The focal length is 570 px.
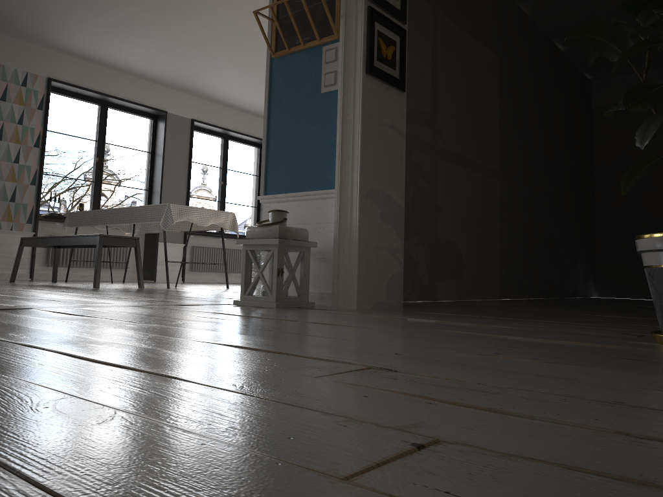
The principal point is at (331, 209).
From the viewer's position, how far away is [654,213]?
289 inches

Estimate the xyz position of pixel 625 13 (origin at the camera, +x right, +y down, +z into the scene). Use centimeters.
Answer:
(308, -206, 600)

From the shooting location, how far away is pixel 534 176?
19.7 feet

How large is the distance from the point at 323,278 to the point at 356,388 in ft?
7.00

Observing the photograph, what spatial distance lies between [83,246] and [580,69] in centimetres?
649

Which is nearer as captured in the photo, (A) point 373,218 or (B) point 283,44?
(A) point 373,218

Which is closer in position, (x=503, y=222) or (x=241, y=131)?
(x=503, y=222)

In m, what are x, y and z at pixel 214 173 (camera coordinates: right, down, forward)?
(-10.04, -3.06, 49.24)

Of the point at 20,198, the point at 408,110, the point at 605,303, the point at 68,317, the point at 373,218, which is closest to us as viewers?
the point at 68,317

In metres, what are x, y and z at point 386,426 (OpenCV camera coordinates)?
(0.06, 0.23, 0.60)

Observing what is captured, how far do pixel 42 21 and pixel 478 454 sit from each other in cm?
747

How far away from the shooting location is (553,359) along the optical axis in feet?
3.78

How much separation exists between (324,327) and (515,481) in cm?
131

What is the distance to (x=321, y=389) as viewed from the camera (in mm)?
774

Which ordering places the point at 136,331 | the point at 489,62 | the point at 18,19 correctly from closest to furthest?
1. the point at 136,331
2. the point at 489,62
3. the point at 18,19

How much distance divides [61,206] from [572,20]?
3871 centimetres

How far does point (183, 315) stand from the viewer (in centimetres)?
206

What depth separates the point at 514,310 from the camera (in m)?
3.22

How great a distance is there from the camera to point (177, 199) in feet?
29.4

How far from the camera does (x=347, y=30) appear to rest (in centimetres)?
295

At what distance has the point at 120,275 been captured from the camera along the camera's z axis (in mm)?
8460

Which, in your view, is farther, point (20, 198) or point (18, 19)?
point (20, 198)

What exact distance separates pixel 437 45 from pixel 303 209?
7.00ft
